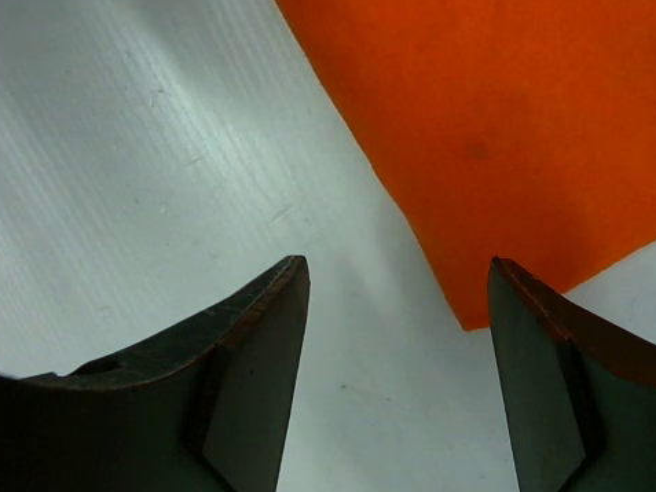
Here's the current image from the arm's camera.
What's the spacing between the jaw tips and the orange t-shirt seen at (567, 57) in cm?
9.1 cm
